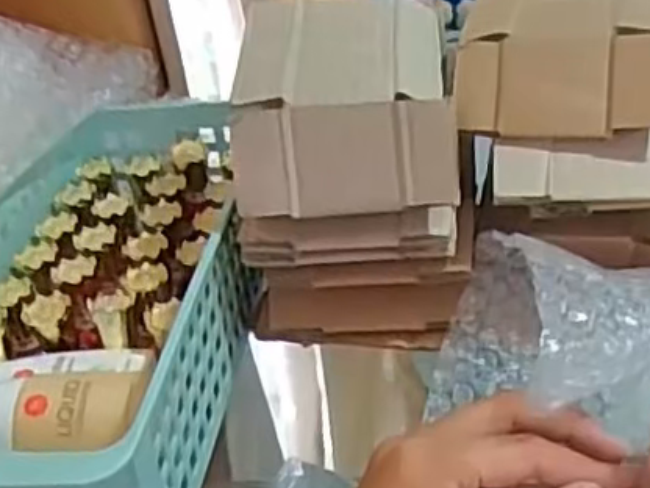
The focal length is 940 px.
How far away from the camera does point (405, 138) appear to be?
1.373ft

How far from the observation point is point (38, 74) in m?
0.62

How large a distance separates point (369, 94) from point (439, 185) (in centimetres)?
5.1

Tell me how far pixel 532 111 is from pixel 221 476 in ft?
1.61

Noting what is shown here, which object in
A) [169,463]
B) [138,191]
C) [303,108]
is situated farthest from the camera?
[138,191]

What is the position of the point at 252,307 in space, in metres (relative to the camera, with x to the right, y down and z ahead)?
(-0.038, 0.034, 0.508)

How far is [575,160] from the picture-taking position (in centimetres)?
43.3

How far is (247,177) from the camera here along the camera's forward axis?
1.408ft

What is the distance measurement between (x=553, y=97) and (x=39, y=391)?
0.864ft

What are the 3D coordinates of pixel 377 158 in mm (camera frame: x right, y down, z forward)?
(24, -37, 422)

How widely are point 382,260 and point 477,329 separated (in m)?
0.06

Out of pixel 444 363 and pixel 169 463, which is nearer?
pixel 169 463

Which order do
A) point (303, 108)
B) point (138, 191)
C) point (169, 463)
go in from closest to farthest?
1. point (169, 463)
2. point (303, 108)
3. point (138, 191)

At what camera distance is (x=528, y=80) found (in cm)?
44.4

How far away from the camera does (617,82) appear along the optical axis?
430 mm

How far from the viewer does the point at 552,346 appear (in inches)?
12.30

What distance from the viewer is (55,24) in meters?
0.66

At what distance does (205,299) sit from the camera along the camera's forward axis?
429mm

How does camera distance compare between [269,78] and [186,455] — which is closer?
[186,455]

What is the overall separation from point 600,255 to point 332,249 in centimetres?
13.2

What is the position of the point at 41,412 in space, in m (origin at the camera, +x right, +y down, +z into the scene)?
(-0.118, 0.071, 0.400)

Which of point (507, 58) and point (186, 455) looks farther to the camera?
point (507, 58)

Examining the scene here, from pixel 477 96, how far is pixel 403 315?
109 millimetres
